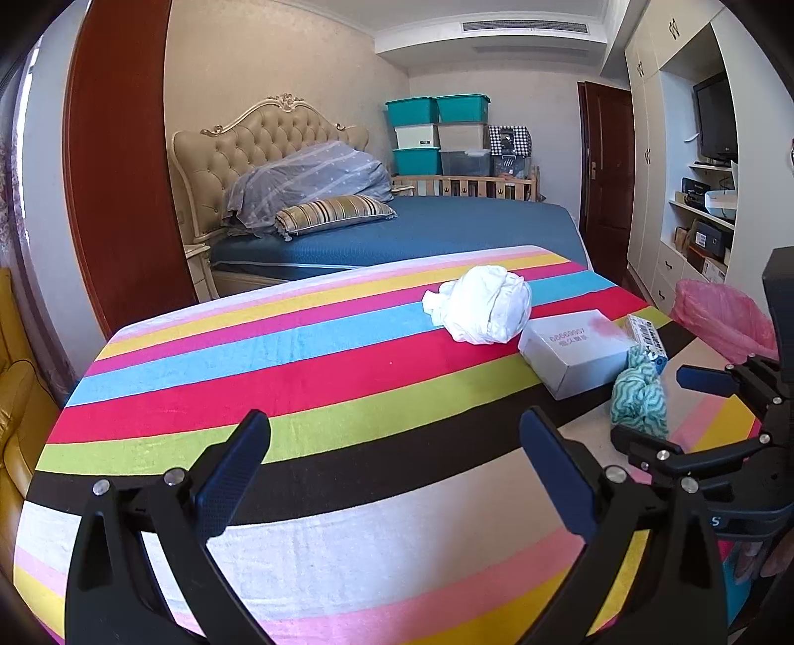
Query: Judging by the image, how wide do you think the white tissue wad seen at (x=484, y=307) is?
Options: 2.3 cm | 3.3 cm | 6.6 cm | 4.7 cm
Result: 6.6 cm
